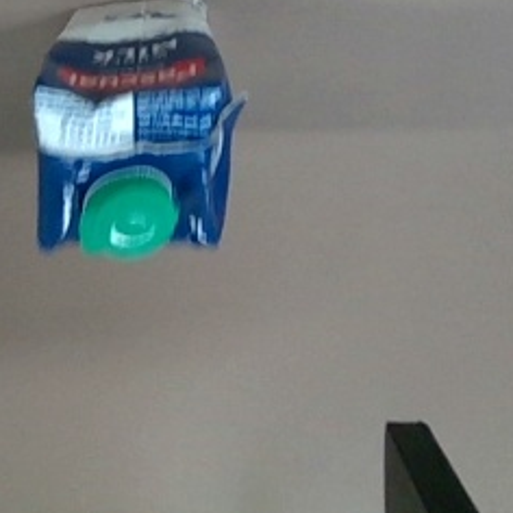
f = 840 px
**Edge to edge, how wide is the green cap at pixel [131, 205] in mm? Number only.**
34

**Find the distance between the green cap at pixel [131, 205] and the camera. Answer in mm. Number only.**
293

